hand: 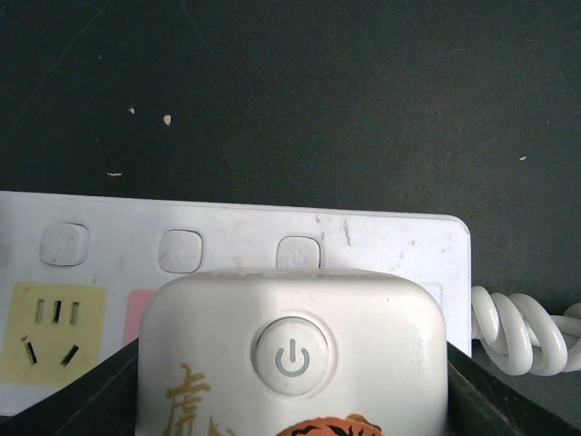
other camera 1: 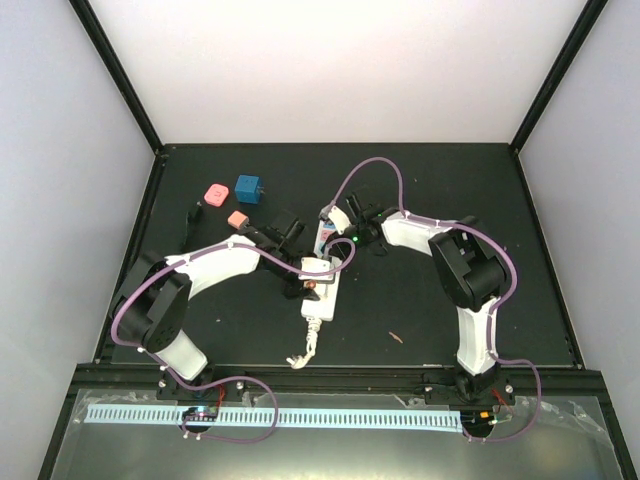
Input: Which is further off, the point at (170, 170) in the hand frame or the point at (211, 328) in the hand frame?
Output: The point at (170, 170) in the hand frame.
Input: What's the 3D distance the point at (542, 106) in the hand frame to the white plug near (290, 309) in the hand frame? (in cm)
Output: 16.4 cm.
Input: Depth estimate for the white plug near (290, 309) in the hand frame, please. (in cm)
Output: 6.8 cm.
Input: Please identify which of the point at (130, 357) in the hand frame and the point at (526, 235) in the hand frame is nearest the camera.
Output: The point at (130, 357) in the hand frame.
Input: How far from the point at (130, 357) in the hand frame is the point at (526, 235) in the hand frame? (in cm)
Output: 16.0 cm.
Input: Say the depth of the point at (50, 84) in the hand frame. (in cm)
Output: 16.7 cm.
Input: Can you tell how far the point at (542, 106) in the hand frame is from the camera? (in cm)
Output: 16.2 cm.
